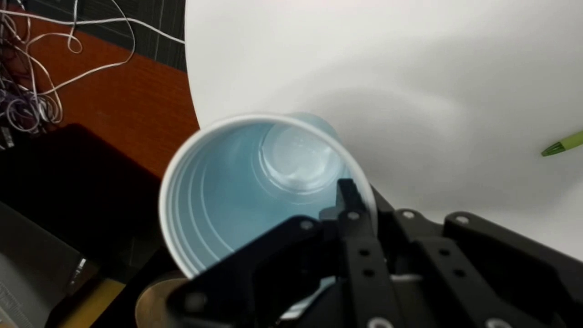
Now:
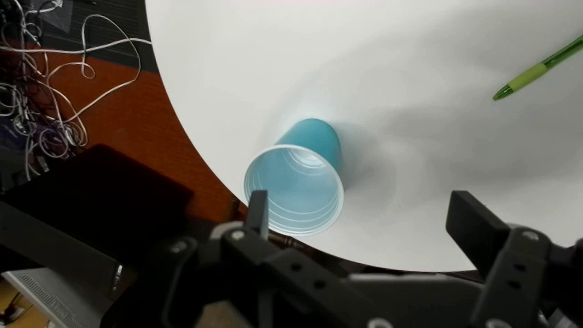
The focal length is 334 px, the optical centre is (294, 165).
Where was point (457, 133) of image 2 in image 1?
[496, 182]
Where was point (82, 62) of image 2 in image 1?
[69, 34]
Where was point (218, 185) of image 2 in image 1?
hidden
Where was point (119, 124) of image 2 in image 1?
[100, 106]
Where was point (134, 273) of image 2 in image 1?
[97, 268]
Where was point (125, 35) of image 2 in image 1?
[122, 14]
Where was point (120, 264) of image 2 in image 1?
[83, 257]
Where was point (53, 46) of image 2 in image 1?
[38, 12]
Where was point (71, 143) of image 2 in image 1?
[43, 118]
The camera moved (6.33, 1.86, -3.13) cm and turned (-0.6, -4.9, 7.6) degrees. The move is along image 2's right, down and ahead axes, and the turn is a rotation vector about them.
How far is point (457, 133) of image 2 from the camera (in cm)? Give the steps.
Match in image 1: (496, 182)
Lens distortion: small
Without the rotation = (496, 182) rotated by (0.6, 4.9, -7.6) degrees = (537, 149)
Shift in x = 537 - 457 = 80 px
Pixels from centre = 537 - 294 = 243 px
Depth = (focal length * move right - pixels from centre * move ahead) / shift = (334 * 6.33 - 243 * (-3.13)) / 80 = (2114.22 - (-760.59)) / 80 = 2874.81 / 80 = 35.9 cm
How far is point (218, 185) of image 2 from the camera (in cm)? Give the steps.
Match in image 1: hidden, so can't triangulate
Estimated depth ~ 135.8 cm
